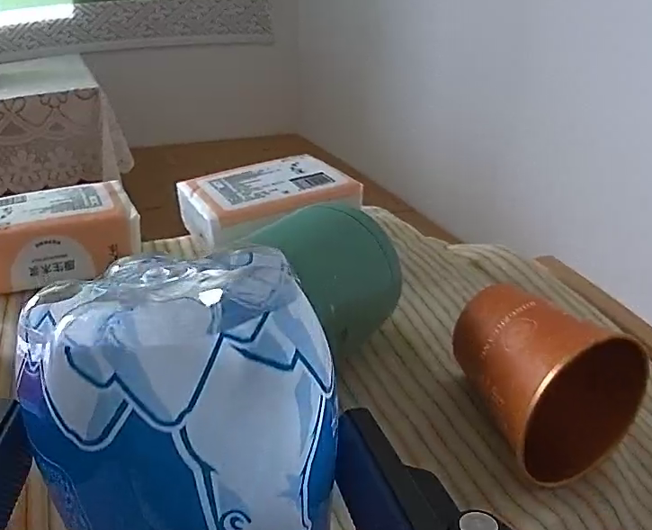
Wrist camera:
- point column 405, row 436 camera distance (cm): 25
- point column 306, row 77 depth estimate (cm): 174
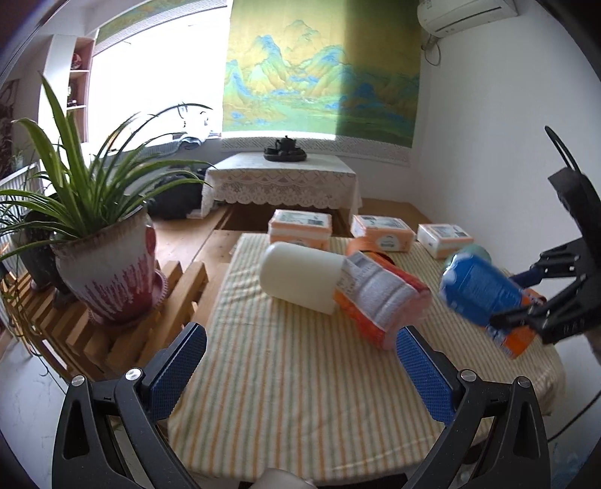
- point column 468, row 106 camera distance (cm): 90
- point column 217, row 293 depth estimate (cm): 32
